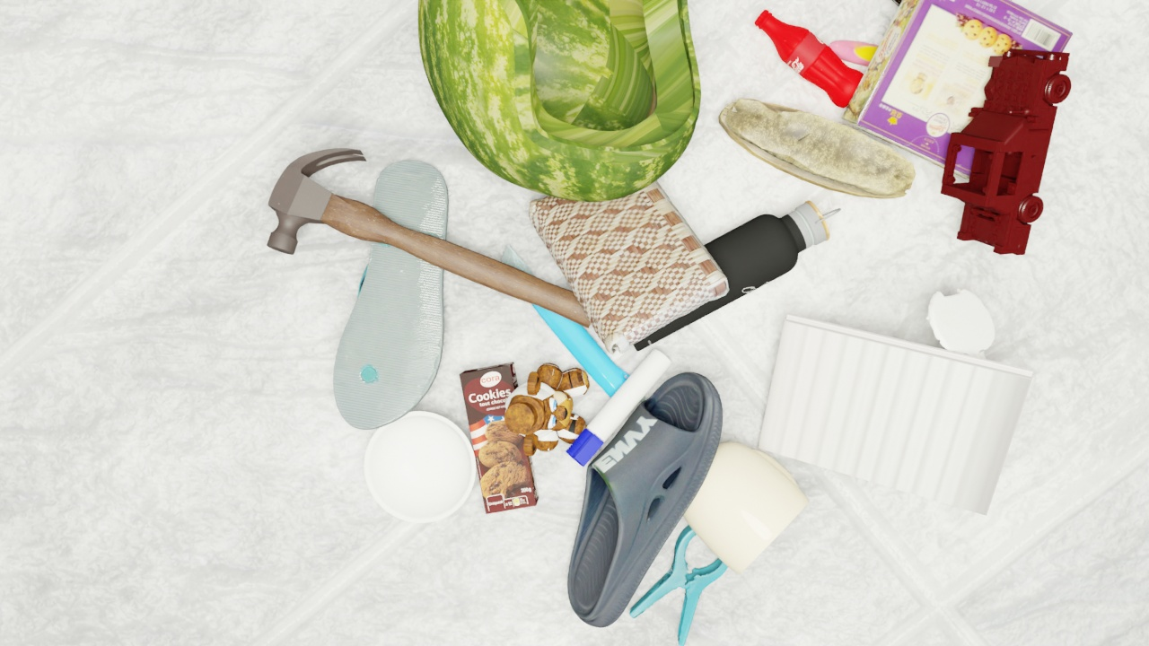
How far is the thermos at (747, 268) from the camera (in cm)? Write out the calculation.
Edge pixels: (634, 346), (837, 210)
True size parallel to the image plane: about 23.3 cm
Size in the image = sqrt((837 - 634)^2 + (346 - 210)^2) = 244 px
Focal length: about 820 px
Distance from the camera = focal length * true size / size in the image = 820 * 23.3 / 244 = 78.3 cm
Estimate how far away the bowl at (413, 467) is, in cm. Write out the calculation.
Edge pixels: (363, 470), (476, 470)
True size parallel to the image plane: about 11.3 cm
Size in the image = 476 - 363 = 113 px
Distance from the camera = focal length * true size / size in the image = 820 * 11.3 / 113 = 82.0 cm
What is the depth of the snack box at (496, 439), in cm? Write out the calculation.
Edge pixels: (485, 368), (511, 510)
True size parallel to the image plane: about 14.4 cm
Size in the image = sqrt((511 - 485)^2 + (510 - 368)^2) = 144 px
Distance from the camera = focal length * true size / size in the image = 820 * 14.4 / 144 = 82.0 cm
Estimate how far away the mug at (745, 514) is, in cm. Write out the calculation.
Edge pixels: (778, 462), (702, 541)
True size parallel to the image plane: about 10.4 cm
Size in the image = sqrt((778 - 702)^2 + (541 - 462)^2) = 110 px
Distance from the camera = focal length * true size / size in the image = 820 * 10.4 / 110 = 77.5 cm
